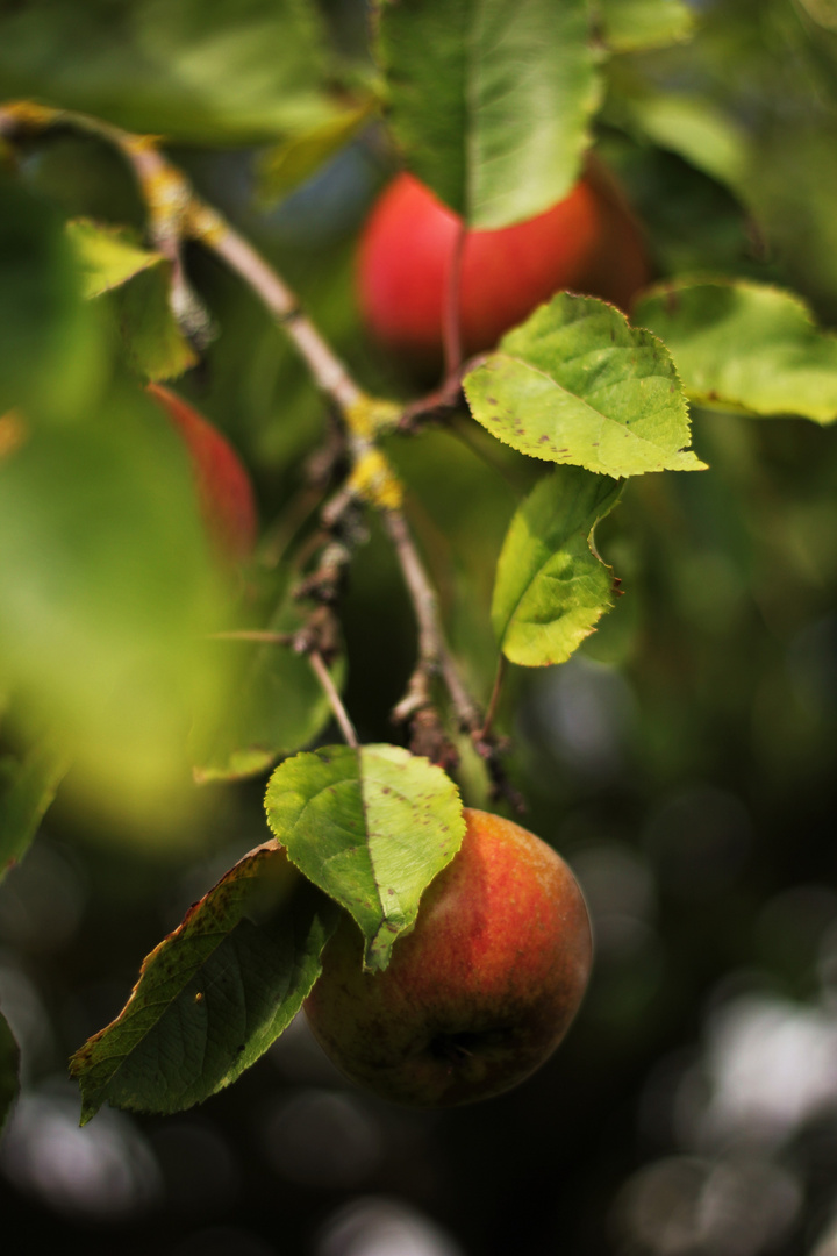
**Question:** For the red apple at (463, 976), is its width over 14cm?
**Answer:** No.

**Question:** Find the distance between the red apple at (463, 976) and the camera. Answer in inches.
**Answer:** I'd say 10.9in.

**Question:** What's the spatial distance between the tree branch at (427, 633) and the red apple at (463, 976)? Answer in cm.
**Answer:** 9.0cm or so.

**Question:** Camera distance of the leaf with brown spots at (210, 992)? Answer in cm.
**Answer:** The camera is 27.8cm from the leaf with brown spots at (210, 992).

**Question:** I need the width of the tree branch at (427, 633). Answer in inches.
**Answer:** About 0.2in.

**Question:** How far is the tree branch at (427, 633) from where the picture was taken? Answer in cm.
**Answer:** It's roughly 33.5cm from the lens.

